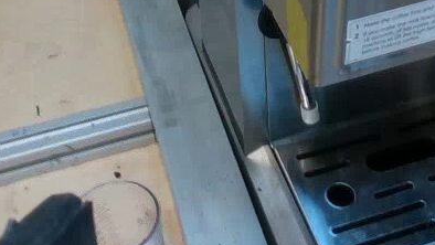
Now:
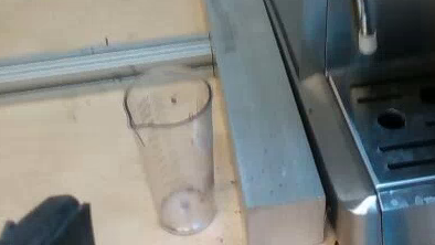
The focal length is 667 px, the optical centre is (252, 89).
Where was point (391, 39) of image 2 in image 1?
[334, 103]
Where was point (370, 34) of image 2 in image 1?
[312, 106]
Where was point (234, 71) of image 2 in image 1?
[177, 148]
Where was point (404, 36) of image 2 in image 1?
[345, 101]
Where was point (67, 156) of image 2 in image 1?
out of view
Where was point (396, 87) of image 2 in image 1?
[342, 154]
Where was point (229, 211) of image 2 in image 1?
out of view
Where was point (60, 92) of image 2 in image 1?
out of view
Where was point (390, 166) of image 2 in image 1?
out of view
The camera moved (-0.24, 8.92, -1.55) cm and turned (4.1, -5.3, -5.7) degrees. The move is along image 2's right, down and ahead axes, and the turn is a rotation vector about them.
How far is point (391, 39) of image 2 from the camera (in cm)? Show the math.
Match in image 1: (334, 103)
Lens distortion: small
Without the rotation = (334, 103) rotated by (-4.1, 5.3, 5.7) degrees = (394, 163)
Disparity in y = 163 - 39 = 124 px
Pixels from centre = 163 - 89 = 74 px
Depth = (focal length * move down - pixels from centre * move ahead) / disparity = (667 * 8.92 - 74 * (-1.55)) / 124 = (5949.64 - (-114.7)) / 124 = 6064.34 / 124 = 48.9 cm
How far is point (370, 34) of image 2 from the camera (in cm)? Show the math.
Match in image 1: (312, 106)
Lens distortion: small
Without the rotation = (312, 106) rotated by (-4.1, 5.3, 5.7) degrees = (371, 164)
Disparity in y = 164 - 34 = 130 px
Pixels from centre = 164 - 89 = 75 px
Depth = (focal length * move down - pixels from centre * move ahead) / disparity = (667 * 8.92 - 75 * (-1.55)) / 130 = (5949.64 - (-116.25)) / 130 = 6065.89 / 130 = 46.7 cm
